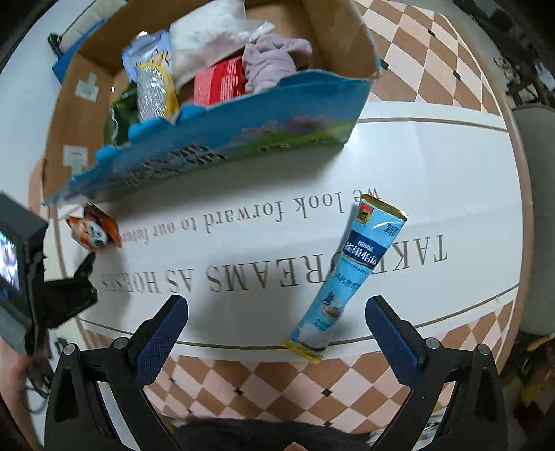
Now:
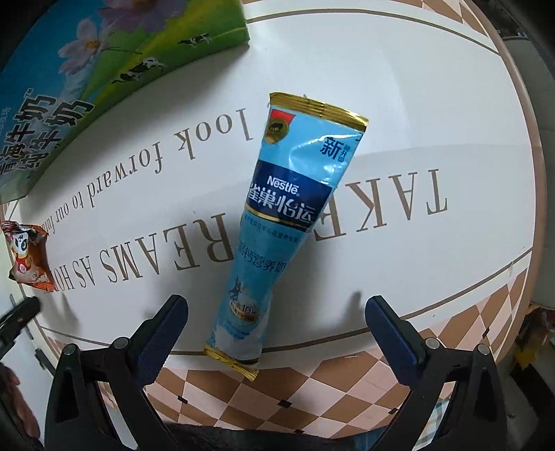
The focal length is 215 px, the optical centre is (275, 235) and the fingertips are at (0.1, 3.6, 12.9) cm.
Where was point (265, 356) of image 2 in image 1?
[329, 348]
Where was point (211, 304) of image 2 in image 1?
[301, 309]
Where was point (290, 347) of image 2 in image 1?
[345, 342]
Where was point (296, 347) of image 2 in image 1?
[348, 342]
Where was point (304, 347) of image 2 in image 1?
[353, 342]
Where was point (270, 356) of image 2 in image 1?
[331, 348]
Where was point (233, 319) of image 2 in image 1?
[323, 317]
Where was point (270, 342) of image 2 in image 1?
[335, 338]
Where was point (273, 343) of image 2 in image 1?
[336, 338]
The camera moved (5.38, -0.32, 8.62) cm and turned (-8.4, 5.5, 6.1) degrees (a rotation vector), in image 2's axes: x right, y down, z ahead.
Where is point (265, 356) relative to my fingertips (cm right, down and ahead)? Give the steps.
Same point in image 1: (329, 348)
Lens distortion: too large to triangulate
Depth by eye ≈ 14.5 cm
Right of the camera ≈ -0.7 cm
Down from the camera ≈ 9.2 cm
From the fingertips = (right, down, depth) − fingertips = (-0.7, 9.2, 14.5) − (0.1, 3.6, 12.9) = (-0.8, 5.6, 1.6) cm
Between the fingers? no
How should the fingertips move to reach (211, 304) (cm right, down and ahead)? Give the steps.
Same point in image 1: (301, 309)
Lens distortion: too large to triangulate
Depth by eye ≈ 13.7 cm
Right of the camera ≈ -4.4 cm
Down from the camera ≈ 4.7 cm
From the fingertips = (right, down, depth) − fingertips = (-4.4, 4.7, 13.7) − (0.1, 3.6, 12.9) = (-4.5, 1.1, 0.8) cm
Between the fingers? maybe
